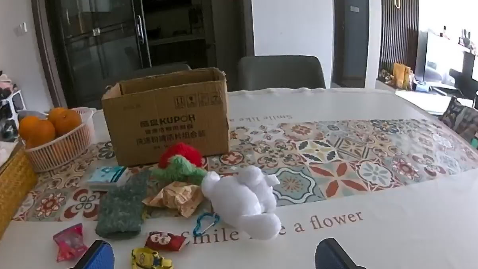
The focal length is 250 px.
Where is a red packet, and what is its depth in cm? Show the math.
Pixel: (165, 240)
Edges: (145, 240), (187, 242)
Span in pixels = √((187 - 145)² + (242 - 240)²) = 42 px
Physical span ≈ 5.5 cm
Distance from the camera = focal length · physical span / span in pixels = 250 · 5.5 / 42 = 32.7 cm
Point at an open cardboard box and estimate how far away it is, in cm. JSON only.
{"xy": [170, 117], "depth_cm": 43.5}
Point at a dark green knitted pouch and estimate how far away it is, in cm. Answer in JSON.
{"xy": [122, 209], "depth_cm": 35.4}
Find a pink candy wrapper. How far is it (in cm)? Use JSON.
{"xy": [69, 240], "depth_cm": 29.9}
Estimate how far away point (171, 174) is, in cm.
38.7
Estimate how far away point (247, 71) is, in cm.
87.9
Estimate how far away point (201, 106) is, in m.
0.430
